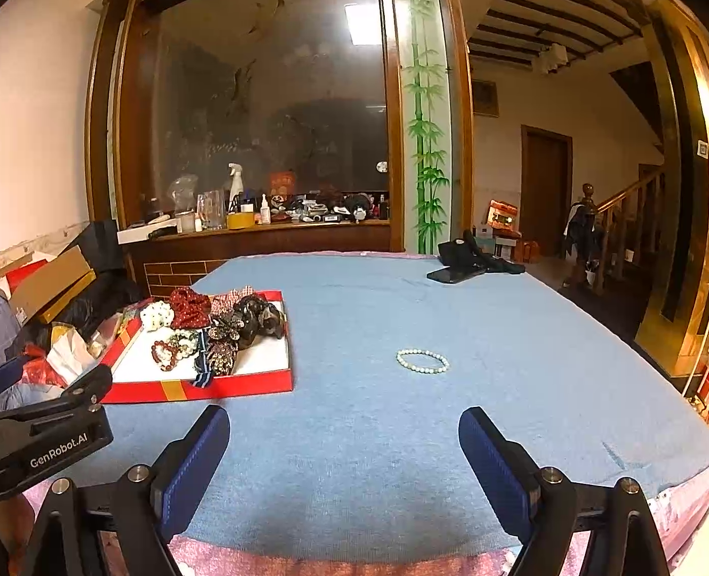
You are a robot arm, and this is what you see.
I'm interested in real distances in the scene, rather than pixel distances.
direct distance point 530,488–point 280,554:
17.7 centimeters
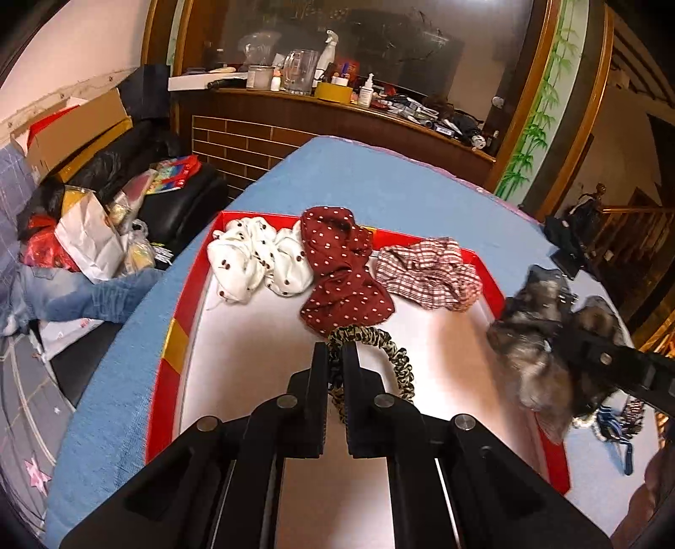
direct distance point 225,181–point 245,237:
83.9 centimeters
